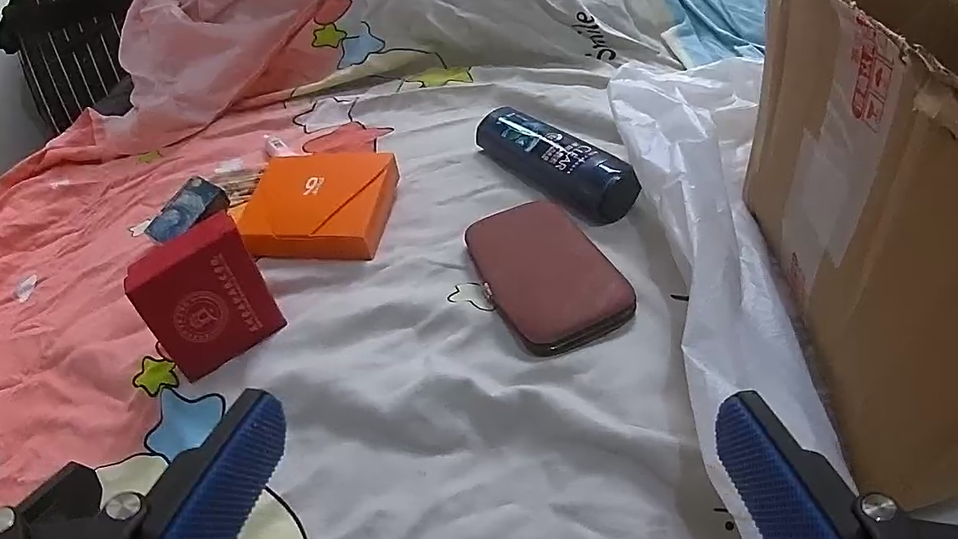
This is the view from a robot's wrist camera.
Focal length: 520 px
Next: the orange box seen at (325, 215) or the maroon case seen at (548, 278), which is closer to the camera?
the maroon case
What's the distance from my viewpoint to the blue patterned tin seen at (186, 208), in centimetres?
Its depth is about 33.5 centimetres.
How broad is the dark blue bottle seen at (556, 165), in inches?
I'd say 1.7 inches.
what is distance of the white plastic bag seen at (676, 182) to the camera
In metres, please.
Looks like 0.247 metres.
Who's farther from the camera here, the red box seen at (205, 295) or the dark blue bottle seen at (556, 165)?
The dark blue bottle, by depth.
